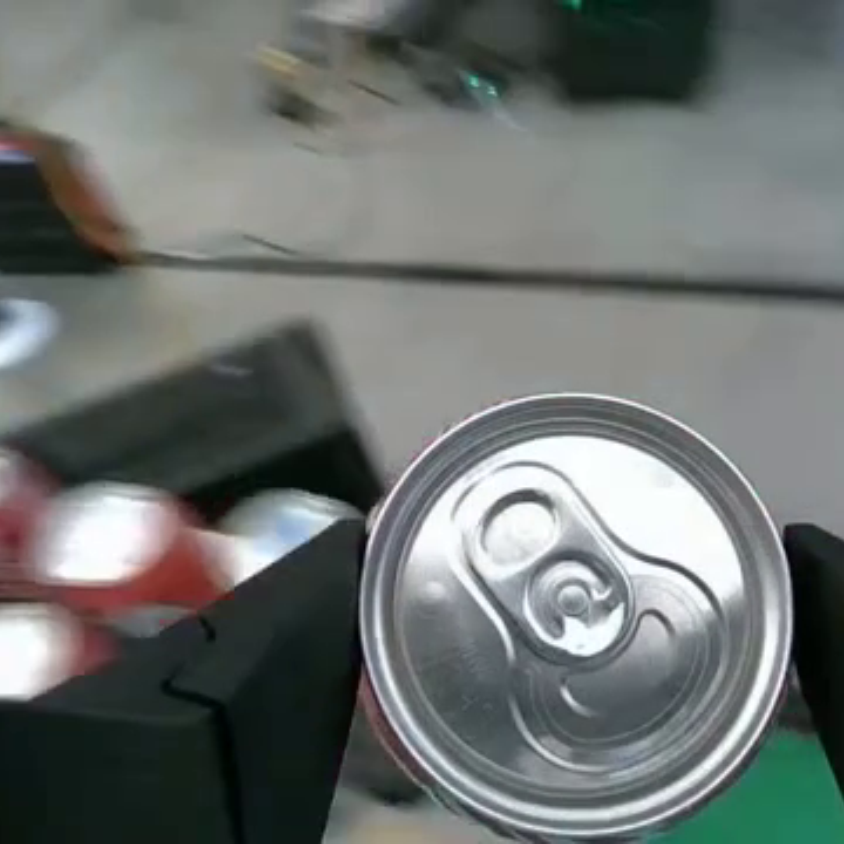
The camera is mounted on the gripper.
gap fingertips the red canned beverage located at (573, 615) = 16 millimeters
